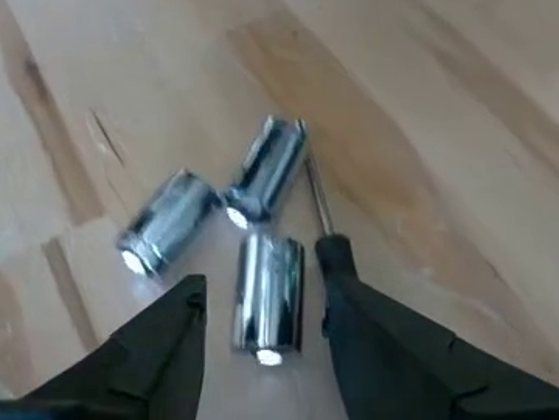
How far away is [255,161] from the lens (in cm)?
13.6

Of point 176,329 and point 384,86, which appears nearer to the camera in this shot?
point 176,329

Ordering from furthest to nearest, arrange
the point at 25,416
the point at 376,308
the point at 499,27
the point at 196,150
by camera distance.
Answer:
1. the point at 499,27
2. the point at 196,150
3. the point at 376,308
4. the point at 25,416

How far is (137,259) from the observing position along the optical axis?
0.404 ft

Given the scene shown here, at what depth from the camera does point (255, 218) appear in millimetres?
130

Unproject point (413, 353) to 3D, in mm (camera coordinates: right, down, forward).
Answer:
(18, 20, 72)

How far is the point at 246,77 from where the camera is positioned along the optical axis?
0.547 ft

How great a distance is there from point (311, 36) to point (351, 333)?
119mm

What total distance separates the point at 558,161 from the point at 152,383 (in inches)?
5.63

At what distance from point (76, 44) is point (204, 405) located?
128 mm

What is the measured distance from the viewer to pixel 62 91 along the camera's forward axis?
0.160 meters

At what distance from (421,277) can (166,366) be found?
8.9 cm

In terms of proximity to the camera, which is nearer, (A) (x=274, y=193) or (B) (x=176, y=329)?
(B) (x=176, y=329)

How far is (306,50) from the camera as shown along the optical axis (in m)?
0.174

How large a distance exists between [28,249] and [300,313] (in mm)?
76

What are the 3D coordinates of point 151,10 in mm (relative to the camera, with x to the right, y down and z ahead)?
(-47, -73, 180)

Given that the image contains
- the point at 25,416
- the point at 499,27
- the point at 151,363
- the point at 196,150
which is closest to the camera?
the point at 25,416

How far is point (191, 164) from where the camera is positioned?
0.490ft

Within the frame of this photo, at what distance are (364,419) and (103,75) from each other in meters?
0.134

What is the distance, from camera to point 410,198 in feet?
0.487

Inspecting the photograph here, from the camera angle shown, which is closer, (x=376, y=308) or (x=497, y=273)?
(x=376, y=308)

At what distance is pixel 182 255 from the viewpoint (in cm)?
13.5

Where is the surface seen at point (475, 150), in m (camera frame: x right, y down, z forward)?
(0.059, -0.018, 0.158)
